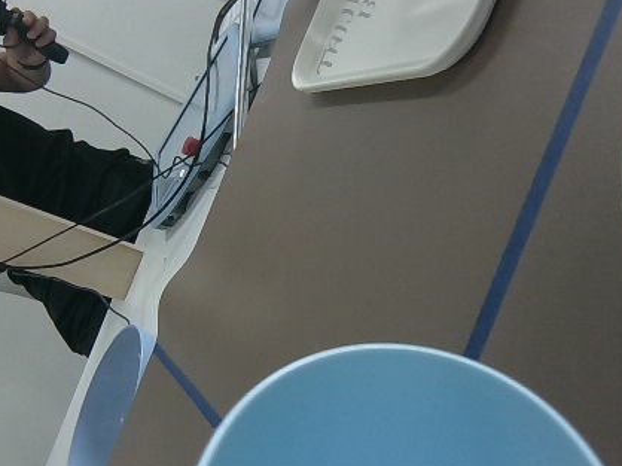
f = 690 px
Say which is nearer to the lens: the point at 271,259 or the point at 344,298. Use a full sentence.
In this photo, of the point at 271,259 and the point at 344,298, the one closer to the camera is the point at 344,298.

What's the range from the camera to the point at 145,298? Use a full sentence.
The z-distance from the camera to the point at 145,298 is 108.1 cm.

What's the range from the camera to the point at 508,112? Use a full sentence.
The point at 508,112 sits 31.8 cm from the camera.

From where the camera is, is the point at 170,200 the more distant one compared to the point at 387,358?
yes

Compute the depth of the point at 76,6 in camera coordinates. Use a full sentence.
The range from the camera to the point at 76,6 is 235.4 cm.

